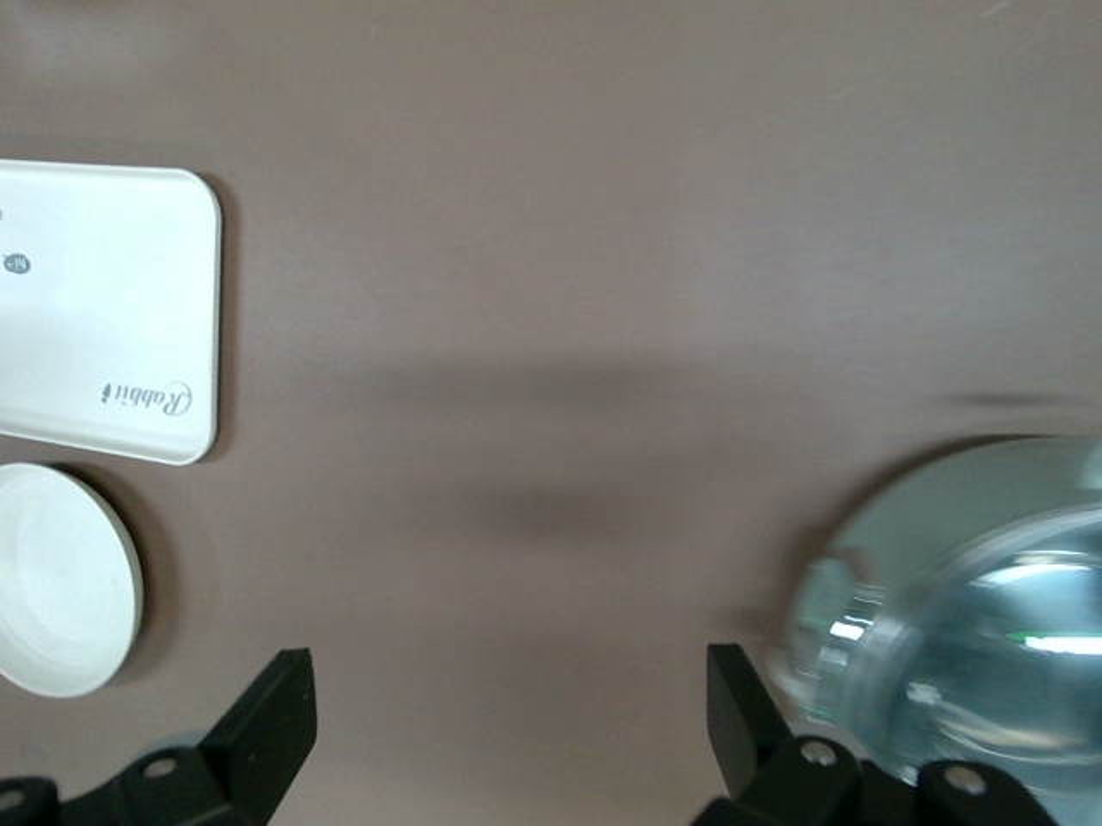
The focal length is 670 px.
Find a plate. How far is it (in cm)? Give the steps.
Position in the image: (71, 572)
Endpoints: (71, 477), (71, 696)
Apparent size = 696 - 477 = 219 px
Actual size: about 18.8 cm
Distance = focal length * actual size / apparent size = 670 * 18.8 / 219 = 57.5 cm
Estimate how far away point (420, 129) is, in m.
0.44
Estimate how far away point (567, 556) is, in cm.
45.2
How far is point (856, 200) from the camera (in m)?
0.38
